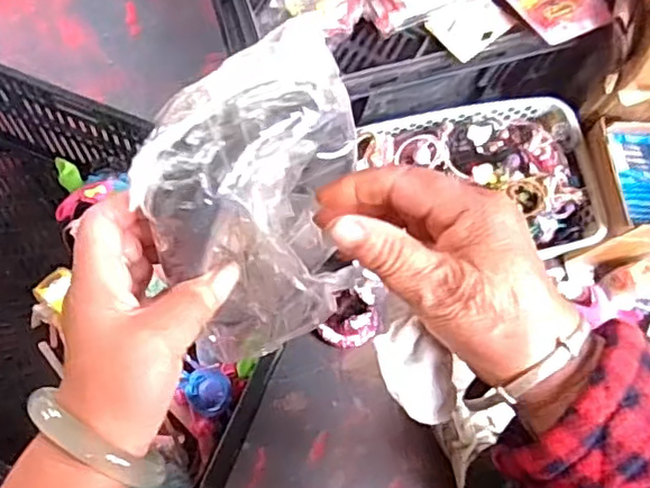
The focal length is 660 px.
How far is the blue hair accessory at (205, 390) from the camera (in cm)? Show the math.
Edge pixels: (178, 391), (232, 391)
True size: about 5.4 cm
Apparent size = 232 - 178 = 54 px
Depth = focal length * true size / apparent size = 660 * 5.4 / 54 = 66.0 cm
